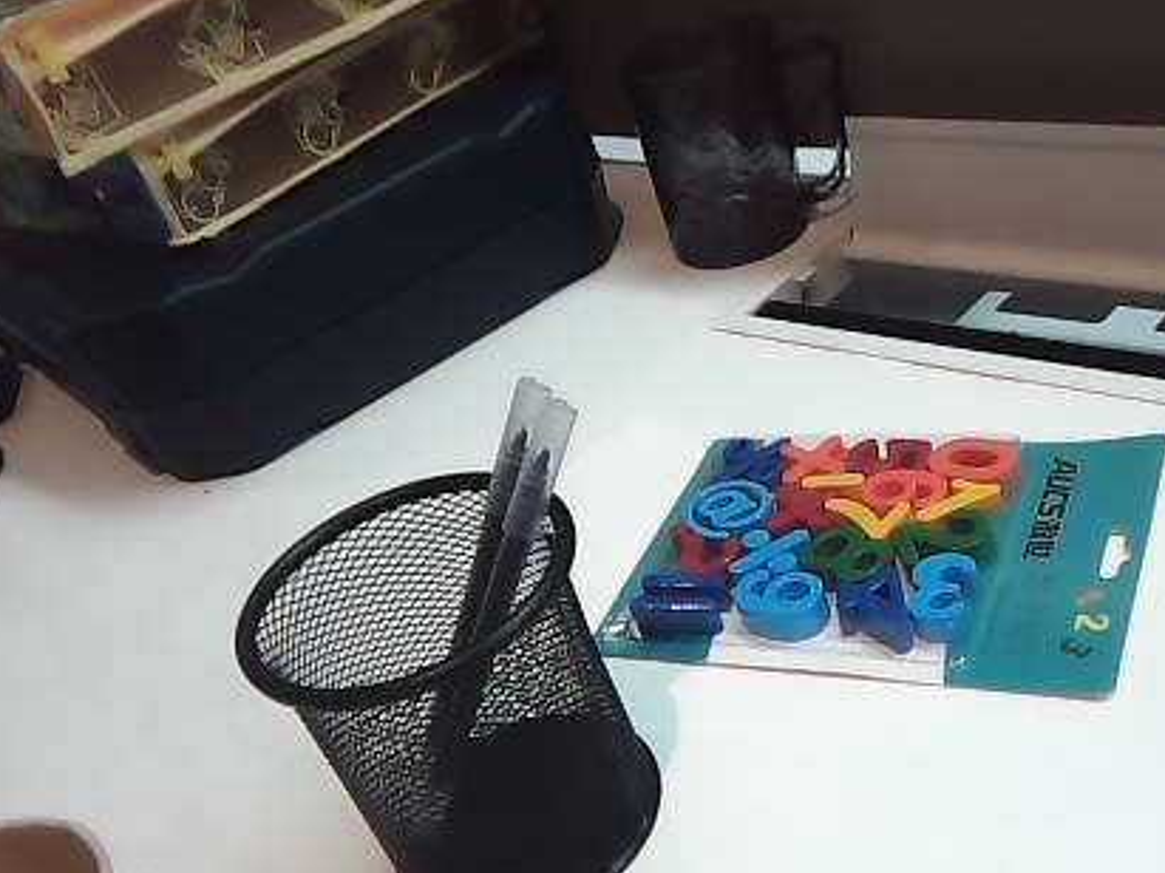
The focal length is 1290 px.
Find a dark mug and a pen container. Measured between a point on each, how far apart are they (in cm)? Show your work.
Dark mug: pixel (718, 120), depth ≈ 61.9 cm
Pen container: pixel (491, 763), depth ≈ 33.0 cm
Difference in the image plane ≈ 27.9 cm
Depth difference = 61.9 - 33.0 = 28.9 cm
Straight-line distance = sqrt(difference in the image plane^2 + depth difference^2) = sqrt(27.9^2 + 28.9^2) = 40.2 cm
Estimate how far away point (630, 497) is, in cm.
51.7
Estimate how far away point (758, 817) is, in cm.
37.2
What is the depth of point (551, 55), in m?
0.741
